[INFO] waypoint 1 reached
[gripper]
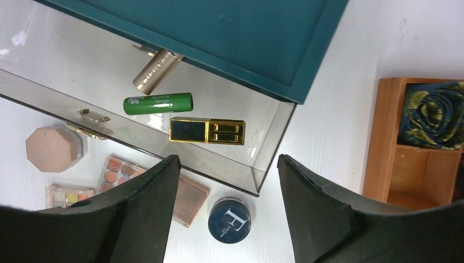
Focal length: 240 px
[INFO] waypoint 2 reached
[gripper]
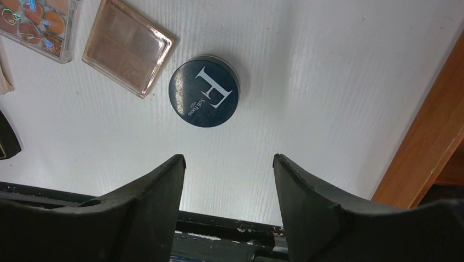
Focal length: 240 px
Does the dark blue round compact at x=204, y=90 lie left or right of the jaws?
left
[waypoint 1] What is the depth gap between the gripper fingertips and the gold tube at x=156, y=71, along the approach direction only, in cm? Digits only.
10.8
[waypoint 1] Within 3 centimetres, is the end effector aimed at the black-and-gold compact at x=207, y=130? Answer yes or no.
no
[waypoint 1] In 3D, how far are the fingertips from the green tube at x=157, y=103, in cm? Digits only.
11.7
